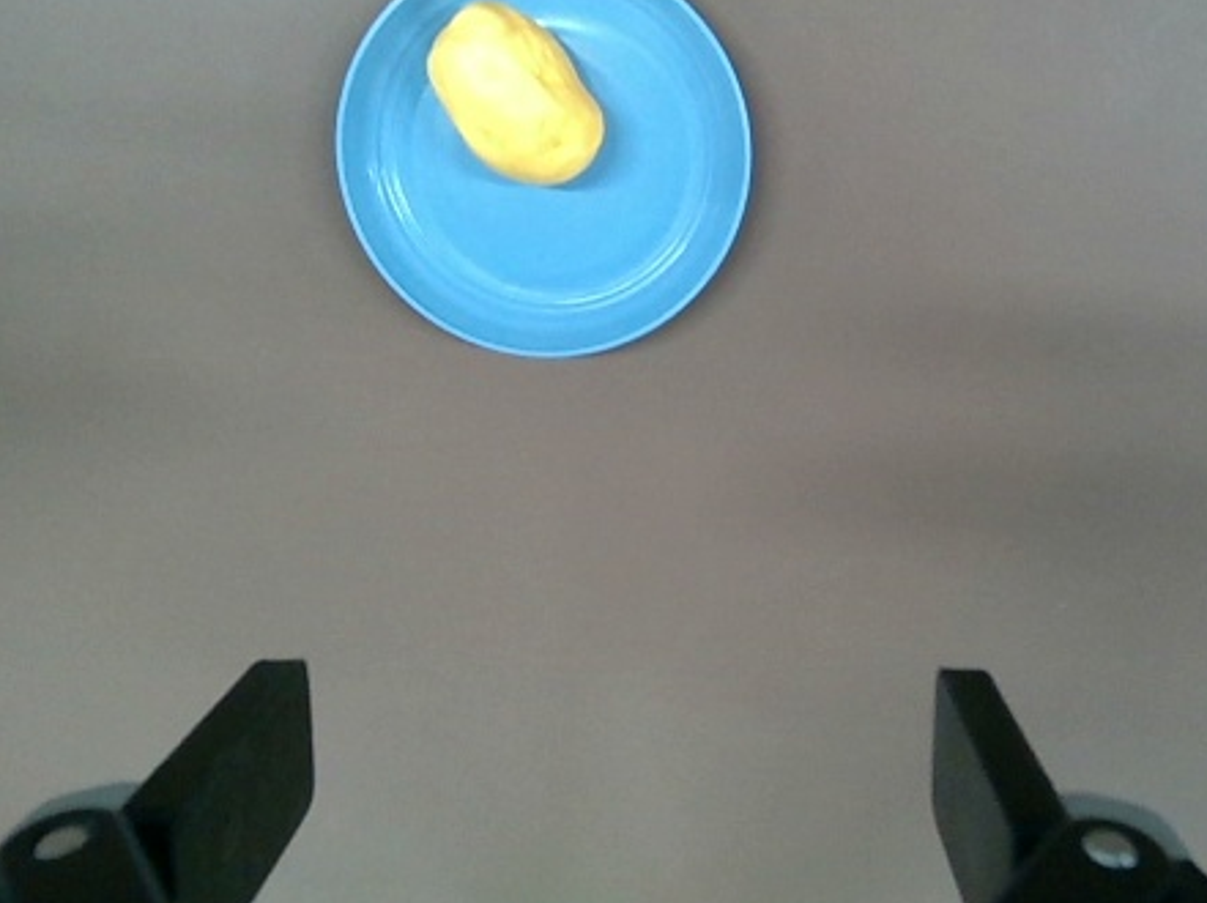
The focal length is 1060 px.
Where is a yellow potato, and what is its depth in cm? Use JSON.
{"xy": [504, 77], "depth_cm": 47.3}
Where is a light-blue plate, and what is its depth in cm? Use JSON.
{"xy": [576, 269], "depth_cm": 53.6}
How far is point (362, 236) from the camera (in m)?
0.517
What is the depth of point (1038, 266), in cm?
54.7
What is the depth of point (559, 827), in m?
0.620
